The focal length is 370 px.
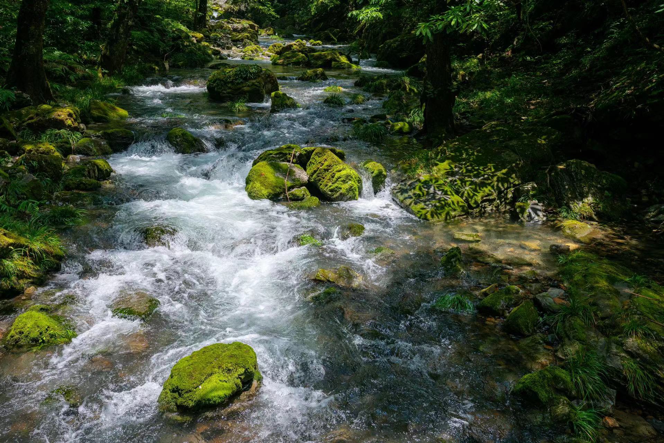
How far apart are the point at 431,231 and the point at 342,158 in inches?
149

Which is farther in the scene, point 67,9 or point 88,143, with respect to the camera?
point 67,9

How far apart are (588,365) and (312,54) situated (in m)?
28.0

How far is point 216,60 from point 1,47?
15313 millimetres

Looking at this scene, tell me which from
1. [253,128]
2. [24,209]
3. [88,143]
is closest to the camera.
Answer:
[24,209]

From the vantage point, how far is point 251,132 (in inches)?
505

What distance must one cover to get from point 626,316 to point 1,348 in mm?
7292

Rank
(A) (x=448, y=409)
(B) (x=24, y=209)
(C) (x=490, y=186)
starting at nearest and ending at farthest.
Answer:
(A) (x=448, y=409) < (B) (x=24, y=209) < (C) (x=490, y=186)

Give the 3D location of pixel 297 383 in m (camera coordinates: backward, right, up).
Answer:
(-4.19, -0.39, -1.85)

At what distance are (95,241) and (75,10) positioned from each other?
50.6ft

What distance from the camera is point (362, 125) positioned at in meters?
13.1

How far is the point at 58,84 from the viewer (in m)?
13.6

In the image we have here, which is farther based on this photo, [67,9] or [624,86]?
[67,9]

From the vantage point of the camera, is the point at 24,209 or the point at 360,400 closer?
the point at 360,400

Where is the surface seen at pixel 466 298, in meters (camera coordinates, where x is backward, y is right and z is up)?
(-5.43, 2.00, -1.14)

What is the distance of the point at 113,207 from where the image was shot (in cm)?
796

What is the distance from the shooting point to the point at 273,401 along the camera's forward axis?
12.8 ft

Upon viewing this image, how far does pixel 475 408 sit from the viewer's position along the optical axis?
3.79 m

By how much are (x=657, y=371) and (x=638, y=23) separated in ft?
24.3

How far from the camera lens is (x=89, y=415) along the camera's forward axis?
3.68 m

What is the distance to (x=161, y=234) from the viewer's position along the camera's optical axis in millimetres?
7035

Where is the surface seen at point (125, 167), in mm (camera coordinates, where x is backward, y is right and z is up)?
(-10078, -5706, 1475)

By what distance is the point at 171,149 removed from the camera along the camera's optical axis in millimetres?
11375
